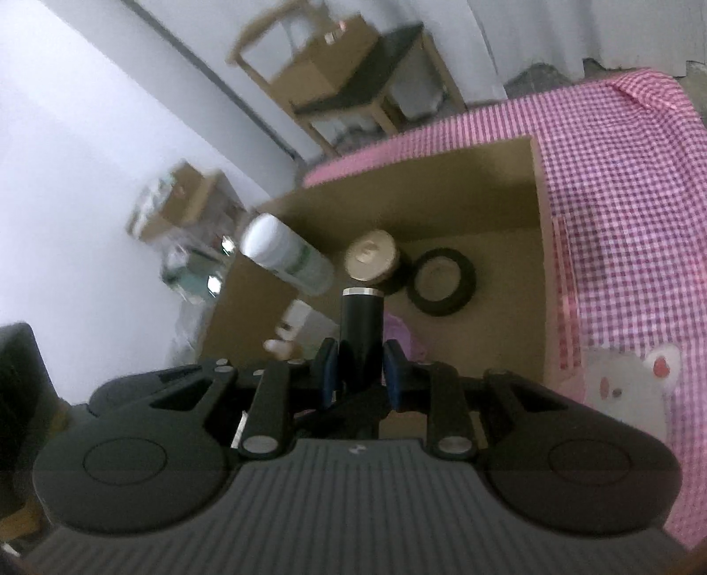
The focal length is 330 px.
Compute the depth of pixel (556, 21) in camera coordinates. Reply in plain English. -> I'd say 0.720m.
whats closer to the camera pixel (583, 346) or pixel (339, 519)
Reply in plain English. -> Going with pixel (339, 519).
Work out how far pixel (212, 81) is from the camera's viewpoint. Reply in plain English. -> About 1.175m.
does pixel (203, 42) exceed 0.7m in distance from the camera
(yes/no) -> Yes
i need the depth for pixel (576, 350)
Reply in plain English. -> About 0.220m from the camera.
Can you estimate how far pixel (583, 346) is from pixel (212, 81)? Reply in plain English. -> Best guess: 1.544m.
Between pixel (576, 350) and pixel (203, 42), how far is it? Reply in plain English. -> The distance is about 1.462m.
please estimate depth for pixel (631, 233)
Reply in plain English. -> Around 0.226m.
